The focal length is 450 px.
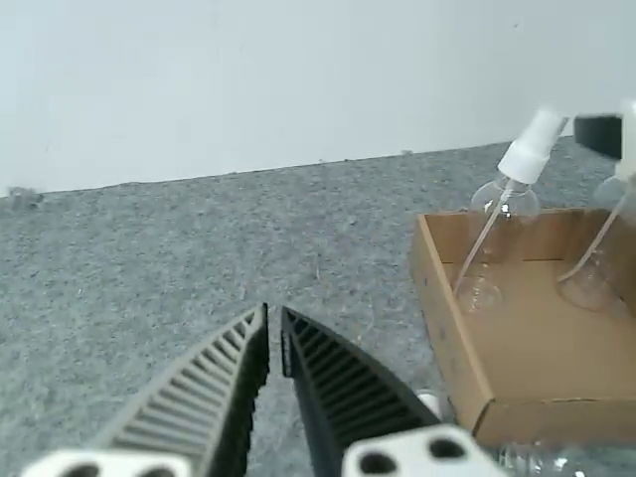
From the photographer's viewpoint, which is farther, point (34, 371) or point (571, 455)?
point (34, 371)

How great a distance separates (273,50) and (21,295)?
299 mm

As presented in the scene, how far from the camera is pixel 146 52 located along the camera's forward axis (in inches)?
15.74

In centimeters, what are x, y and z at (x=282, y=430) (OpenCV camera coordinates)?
(-2.0, 10.9, 25.7)

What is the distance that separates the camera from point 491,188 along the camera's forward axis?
278 mm

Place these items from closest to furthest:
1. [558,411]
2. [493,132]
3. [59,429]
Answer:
1. [558,411]
2. [59,429]
3. [493,132]

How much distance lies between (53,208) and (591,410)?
1.521 ft

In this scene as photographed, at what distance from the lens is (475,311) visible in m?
0.325

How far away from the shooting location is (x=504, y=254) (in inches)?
11.73

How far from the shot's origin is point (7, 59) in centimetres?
38.0

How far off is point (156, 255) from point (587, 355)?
332 mm

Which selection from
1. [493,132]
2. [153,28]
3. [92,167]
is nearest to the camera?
[153,28]

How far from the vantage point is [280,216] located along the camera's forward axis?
42.5cm

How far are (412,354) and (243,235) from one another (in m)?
0.185

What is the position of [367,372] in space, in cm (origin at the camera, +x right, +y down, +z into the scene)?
(1.1, 2.9, 9.8)

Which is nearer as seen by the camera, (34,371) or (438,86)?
(34,371)

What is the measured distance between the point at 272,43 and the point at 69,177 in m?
0.245

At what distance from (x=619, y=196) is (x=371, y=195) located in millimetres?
212

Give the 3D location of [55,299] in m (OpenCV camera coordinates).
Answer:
(-0.200, 0.045, 0.343)

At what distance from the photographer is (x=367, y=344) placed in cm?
30.4

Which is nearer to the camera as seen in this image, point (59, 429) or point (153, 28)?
point (59, 429)

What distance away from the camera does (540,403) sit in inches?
8.61

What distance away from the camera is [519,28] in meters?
0.457
